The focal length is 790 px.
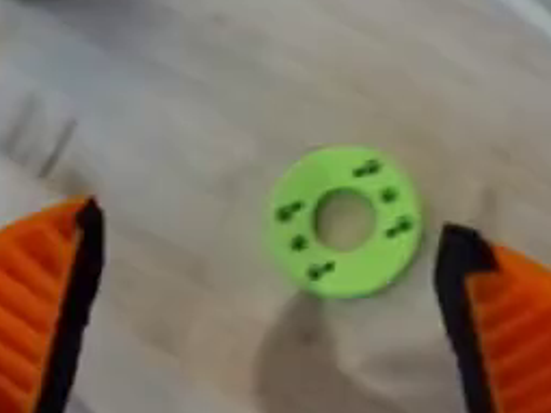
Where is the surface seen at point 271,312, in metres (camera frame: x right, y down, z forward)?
(-0.003, 0.062, 0.467)

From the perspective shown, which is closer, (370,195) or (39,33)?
(370,195)

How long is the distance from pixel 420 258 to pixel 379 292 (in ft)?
0.102

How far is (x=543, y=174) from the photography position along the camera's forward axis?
46.3 cm

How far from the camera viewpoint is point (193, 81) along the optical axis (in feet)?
1.648

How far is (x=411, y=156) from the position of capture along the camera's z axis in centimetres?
47.4

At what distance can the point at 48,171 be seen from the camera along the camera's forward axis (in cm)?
50.3

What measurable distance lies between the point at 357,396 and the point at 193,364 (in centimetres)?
9.7

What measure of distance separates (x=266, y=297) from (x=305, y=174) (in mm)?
77

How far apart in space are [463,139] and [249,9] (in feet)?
0.522

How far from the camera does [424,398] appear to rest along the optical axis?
0.447 m

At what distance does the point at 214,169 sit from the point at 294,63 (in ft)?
0.274

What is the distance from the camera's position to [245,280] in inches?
18.62

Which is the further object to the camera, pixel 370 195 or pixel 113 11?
pixel 113 11

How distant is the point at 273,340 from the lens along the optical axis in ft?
1.522

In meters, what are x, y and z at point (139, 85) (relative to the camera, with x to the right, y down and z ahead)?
(-0.088, -0.078, 0.507)

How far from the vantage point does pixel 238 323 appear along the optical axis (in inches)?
18.44

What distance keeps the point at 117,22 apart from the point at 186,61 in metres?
0.056

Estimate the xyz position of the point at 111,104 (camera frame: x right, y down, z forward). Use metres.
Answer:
(-0.106, -0.066, 0.507)

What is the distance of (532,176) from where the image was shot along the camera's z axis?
1.519 ft

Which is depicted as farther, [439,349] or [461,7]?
[461,7]
